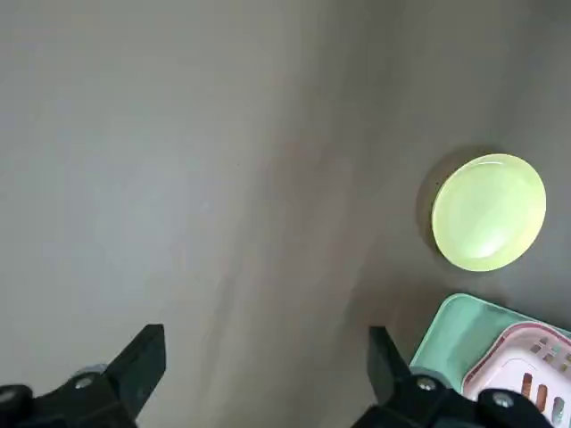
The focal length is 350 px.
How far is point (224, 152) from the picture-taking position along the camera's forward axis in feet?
1.59

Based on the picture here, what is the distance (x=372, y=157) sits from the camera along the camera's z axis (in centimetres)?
50.8

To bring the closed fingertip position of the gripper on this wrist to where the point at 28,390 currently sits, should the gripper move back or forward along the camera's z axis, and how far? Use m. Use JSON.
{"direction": "back", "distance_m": 0.060}

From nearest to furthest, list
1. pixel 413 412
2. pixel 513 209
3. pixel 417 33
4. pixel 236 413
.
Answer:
1. pixel 413 412
2. pixel 417 33
3. pixel 513 209
4. pixel 236 413

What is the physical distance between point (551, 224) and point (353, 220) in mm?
335

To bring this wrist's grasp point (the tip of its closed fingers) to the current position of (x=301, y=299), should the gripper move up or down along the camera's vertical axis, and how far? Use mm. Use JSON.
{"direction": "down", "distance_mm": 76}

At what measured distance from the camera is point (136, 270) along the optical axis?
511 millimetres

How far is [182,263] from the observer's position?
1.692 ft

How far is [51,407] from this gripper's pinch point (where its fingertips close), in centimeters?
8.4

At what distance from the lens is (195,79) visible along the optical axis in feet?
1.51

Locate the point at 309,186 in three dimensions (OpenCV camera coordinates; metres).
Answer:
(0.032, -0.047, 0.508)

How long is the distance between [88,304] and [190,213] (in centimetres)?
20.9

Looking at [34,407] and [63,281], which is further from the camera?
[63,281]

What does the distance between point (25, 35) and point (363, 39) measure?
1.418 ft

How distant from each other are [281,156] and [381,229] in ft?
0.63

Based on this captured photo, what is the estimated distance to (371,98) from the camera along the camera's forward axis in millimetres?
489

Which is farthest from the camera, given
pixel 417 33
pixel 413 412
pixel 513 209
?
pixel 513 209

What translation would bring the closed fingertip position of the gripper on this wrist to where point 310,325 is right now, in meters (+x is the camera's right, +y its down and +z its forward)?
(0.047, 0.123, 0.405)

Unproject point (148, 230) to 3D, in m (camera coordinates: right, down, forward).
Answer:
(-0.200, 0.017, 0.499)

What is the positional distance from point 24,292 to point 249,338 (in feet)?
1.11

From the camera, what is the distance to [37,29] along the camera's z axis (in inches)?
16.84

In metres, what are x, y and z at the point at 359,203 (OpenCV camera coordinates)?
(0.110, -0.023, 0.523)

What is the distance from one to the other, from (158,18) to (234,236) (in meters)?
0.31

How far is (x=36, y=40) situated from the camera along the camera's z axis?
43.0 centimetres

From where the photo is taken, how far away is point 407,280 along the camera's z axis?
0.56 m

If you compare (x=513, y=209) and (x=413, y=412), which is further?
(x=513, y=209)

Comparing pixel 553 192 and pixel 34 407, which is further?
pixel 553 192
